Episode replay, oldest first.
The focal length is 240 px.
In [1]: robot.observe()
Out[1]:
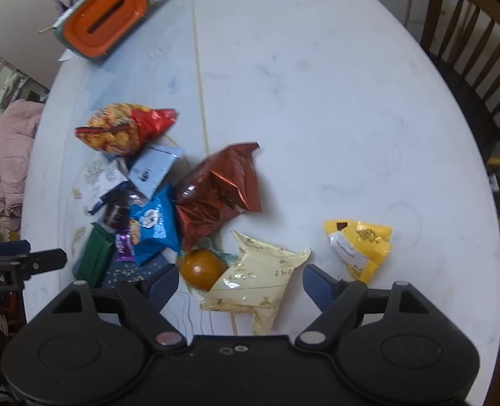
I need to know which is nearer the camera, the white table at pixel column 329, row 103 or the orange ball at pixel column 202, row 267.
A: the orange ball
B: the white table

A

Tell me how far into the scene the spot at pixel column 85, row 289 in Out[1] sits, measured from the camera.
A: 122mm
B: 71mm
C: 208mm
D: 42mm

B

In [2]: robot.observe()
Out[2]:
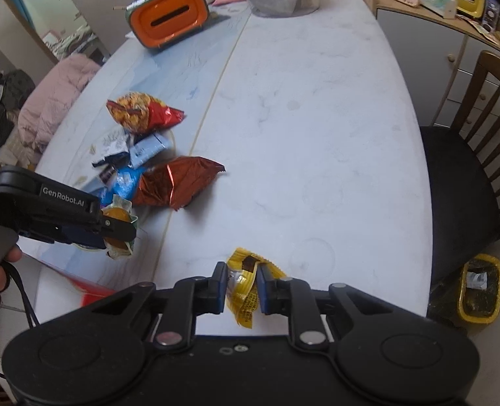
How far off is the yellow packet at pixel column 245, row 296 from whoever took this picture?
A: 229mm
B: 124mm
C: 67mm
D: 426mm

B

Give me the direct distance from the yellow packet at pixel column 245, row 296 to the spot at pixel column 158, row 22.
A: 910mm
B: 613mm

B

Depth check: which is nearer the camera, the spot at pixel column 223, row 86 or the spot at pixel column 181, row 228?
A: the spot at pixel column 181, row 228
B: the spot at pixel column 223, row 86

A

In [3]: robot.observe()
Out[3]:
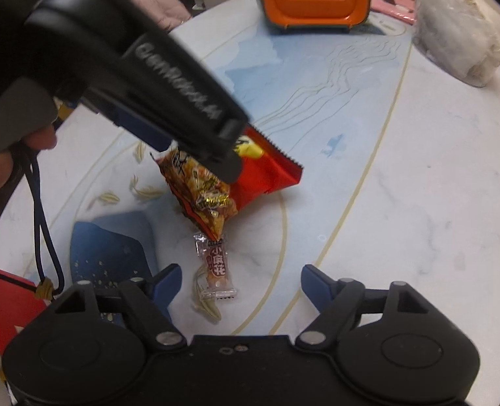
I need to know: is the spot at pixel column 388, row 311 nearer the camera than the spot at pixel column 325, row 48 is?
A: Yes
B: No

A

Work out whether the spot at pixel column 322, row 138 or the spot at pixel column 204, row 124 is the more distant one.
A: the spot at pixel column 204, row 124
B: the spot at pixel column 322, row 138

B

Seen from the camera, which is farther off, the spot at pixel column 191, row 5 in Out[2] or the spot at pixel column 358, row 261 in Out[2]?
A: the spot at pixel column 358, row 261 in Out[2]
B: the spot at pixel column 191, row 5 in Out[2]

B

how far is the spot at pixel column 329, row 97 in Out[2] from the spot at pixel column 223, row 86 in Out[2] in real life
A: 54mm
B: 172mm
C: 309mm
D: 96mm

B

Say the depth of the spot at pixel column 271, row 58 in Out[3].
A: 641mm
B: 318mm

B

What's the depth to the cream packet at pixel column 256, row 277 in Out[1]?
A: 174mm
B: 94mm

A

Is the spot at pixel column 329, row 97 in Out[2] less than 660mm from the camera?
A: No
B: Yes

B

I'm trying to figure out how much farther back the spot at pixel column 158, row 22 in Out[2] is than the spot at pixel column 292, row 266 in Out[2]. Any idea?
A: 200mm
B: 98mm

A

